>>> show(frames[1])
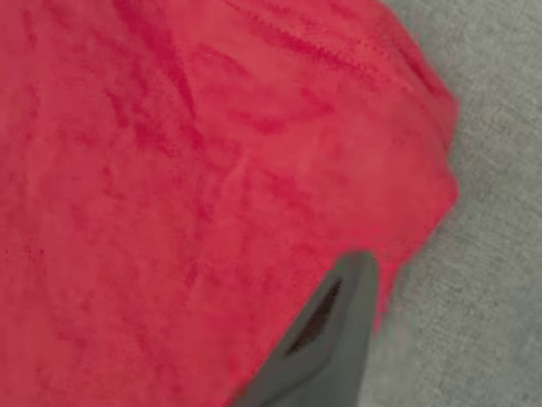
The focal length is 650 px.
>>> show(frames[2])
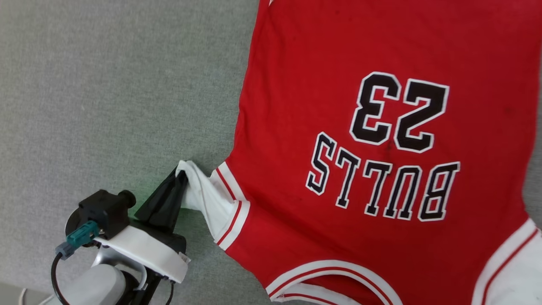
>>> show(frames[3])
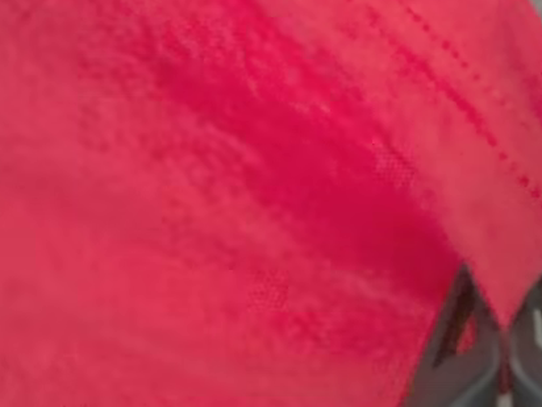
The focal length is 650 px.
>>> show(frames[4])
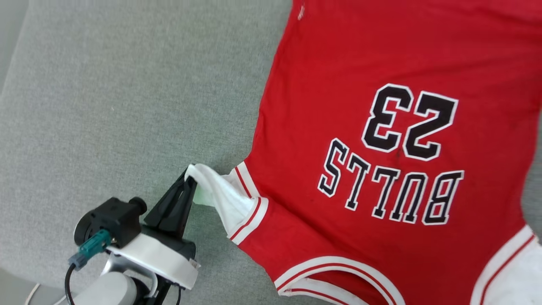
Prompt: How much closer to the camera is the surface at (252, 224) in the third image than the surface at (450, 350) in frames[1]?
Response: 24mm

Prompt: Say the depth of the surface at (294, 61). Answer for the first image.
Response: 190mm

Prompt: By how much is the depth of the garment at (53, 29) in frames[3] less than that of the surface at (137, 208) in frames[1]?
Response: 31mm

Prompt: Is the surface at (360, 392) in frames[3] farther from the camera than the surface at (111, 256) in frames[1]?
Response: No

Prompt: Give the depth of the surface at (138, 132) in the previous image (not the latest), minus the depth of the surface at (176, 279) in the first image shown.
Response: -33mm

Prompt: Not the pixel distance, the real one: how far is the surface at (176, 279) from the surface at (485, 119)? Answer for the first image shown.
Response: 98mm

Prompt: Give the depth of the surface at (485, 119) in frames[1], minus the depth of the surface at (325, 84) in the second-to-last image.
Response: 40mm

